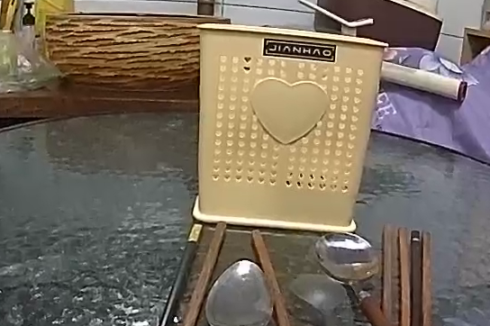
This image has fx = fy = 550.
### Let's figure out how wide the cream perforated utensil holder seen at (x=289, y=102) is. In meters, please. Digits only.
0.130

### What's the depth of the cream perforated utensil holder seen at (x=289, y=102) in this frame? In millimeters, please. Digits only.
400

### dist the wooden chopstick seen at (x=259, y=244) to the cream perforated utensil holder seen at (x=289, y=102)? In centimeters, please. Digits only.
10.8

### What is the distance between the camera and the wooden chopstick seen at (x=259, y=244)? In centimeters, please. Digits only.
40.0

